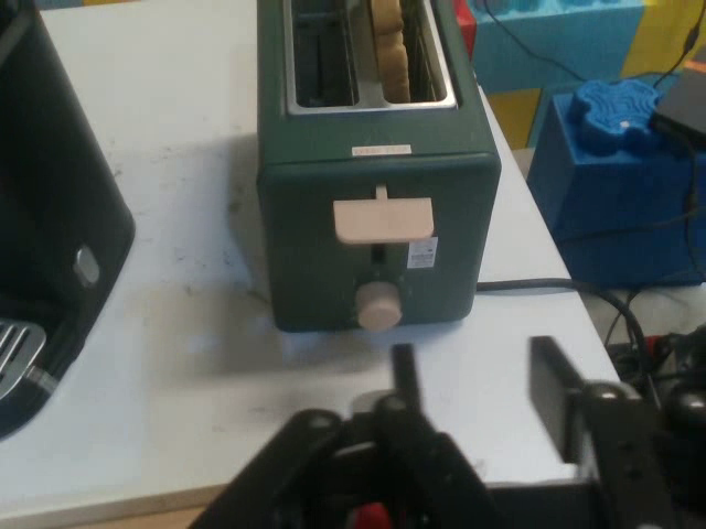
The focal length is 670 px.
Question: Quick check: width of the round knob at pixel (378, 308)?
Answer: Looks like 0.026 meters.

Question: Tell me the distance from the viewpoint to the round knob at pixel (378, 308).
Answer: Roughly 0.400 meters from the viewpoint.

